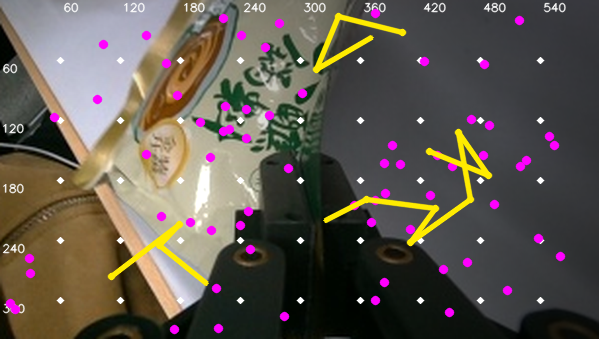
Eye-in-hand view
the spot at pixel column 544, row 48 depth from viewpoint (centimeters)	14.6
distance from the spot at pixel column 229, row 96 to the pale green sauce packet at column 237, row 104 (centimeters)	0.5
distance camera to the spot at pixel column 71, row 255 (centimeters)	19.4
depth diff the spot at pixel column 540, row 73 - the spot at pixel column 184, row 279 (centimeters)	-2.4
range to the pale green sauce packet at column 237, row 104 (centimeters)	14.0
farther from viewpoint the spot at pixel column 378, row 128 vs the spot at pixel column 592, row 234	spot at pixel column 378, row 128
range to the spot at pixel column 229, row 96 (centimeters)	14.3
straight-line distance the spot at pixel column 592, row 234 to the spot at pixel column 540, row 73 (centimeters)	5.2
